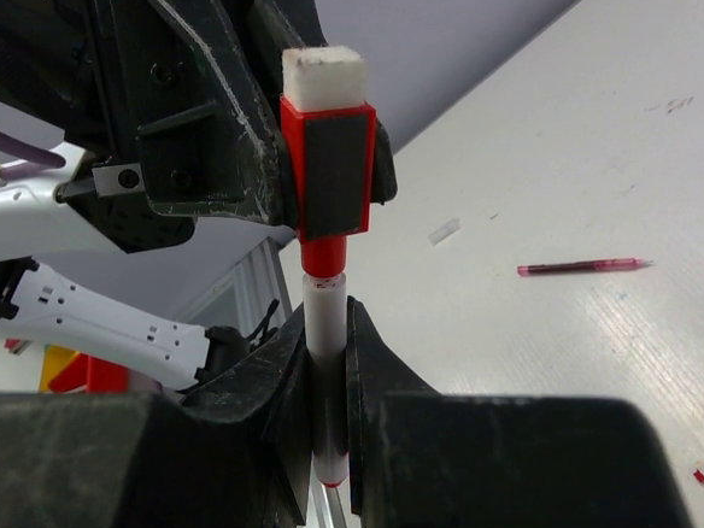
Q: Of pixel (263, 509) and pixel (422, 60), which has the smaller depth?
A: pixel (263, 509)
Q: Does pixel (357, 285) sit beyond the 80cm mark from the camera?
A: no
Q: Next: pixel (518, 292) or pixel (453, 203), which is closer to the camera?
A: pixel (518, 292)
Q: Please tell me the depth of pixel (547, 198) as seen from the camera. Answer in centimeters.
A: 53.0cm
